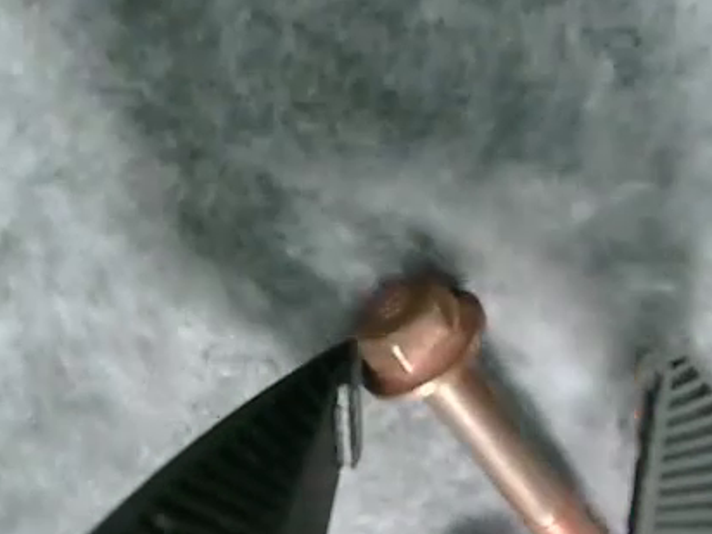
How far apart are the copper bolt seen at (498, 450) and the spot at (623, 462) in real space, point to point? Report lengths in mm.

28

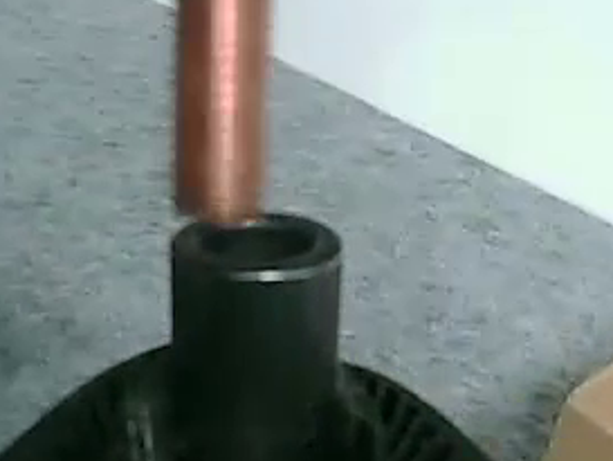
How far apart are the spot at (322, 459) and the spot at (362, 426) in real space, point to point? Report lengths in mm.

6

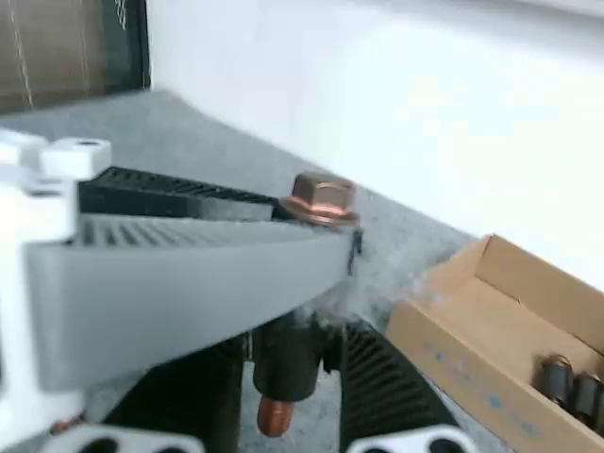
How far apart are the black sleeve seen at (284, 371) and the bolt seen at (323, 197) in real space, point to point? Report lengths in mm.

48

